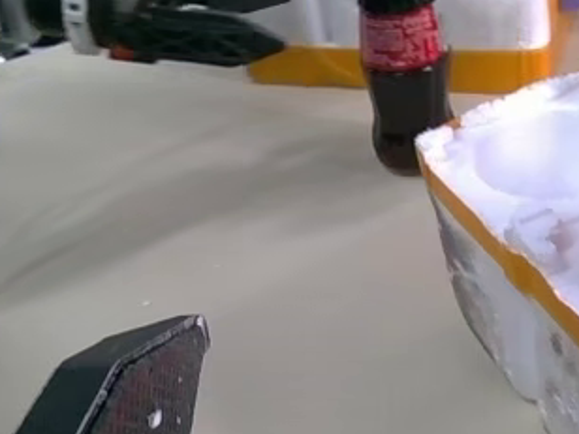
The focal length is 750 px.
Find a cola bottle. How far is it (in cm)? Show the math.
Pixel: (406, 59)
Opposite edges: (362, 23), (435, 14)
Apparent size = sqrt((435 - 362)^2 + (23 - 14)^2) = 74 px
Real size ≈ 4.1 cm
Depth = focal length * real size / apparent size = 750 * 4.1 / 74 = 41.6 cm
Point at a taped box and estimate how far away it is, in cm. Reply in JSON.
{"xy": [532, 181], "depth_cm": 31.6}
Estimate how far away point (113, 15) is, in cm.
40.2
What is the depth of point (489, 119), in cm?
33.1
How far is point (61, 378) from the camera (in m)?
0.075
